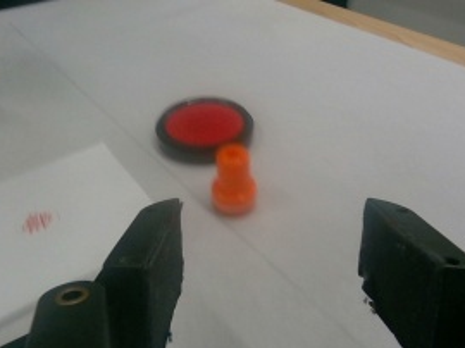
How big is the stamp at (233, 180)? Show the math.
Physical span ≈ 4.1 cm
Edges: (233, 143), (233, 216)
Apparent span = 216 − 143 = 73 px
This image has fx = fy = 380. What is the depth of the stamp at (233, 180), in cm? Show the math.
Depth = focal length × physical span ÷ apparent span = 380 × 4.1 ÷ 73 = 21.3 cm
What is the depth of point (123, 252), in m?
0.076
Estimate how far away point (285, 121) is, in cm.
28.8
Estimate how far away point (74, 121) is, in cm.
29.1
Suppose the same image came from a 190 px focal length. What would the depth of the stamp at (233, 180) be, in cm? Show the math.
Depth = focal length × physical span ÷ apparent span = 190 × 4.1 ÷ 73 = 10.7 cm
